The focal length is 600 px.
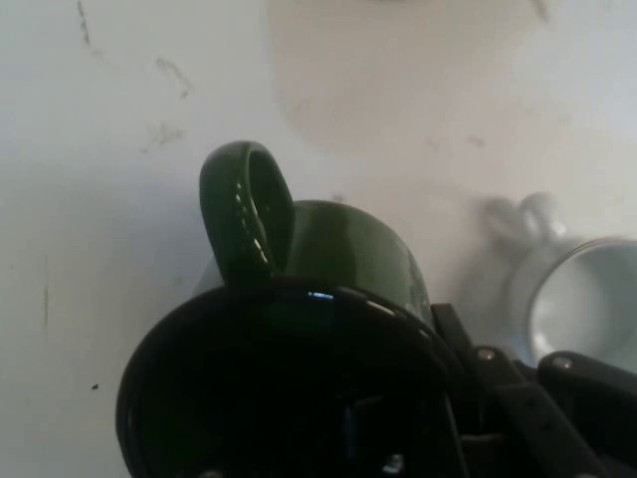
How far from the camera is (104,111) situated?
35.5 cm

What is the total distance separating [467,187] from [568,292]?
78 mm

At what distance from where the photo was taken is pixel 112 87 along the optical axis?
0.354 metres

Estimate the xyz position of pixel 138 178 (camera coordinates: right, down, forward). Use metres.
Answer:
(-0.107, -0.035, 0.358)

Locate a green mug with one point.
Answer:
[339,255]

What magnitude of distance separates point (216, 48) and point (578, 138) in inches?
8.15

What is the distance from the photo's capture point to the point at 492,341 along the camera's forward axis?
33.9 cm

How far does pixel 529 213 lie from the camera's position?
33.1cm

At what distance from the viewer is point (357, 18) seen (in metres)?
0.335

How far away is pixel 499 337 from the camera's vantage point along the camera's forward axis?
340 mm

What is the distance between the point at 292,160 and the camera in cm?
34.5

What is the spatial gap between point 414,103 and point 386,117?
0.017 meters

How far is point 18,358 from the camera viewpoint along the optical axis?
371mm

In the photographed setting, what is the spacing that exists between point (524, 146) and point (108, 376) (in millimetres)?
276

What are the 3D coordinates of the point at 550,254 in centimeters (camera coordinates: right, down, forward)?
(12.4, 0.9, 32.6)
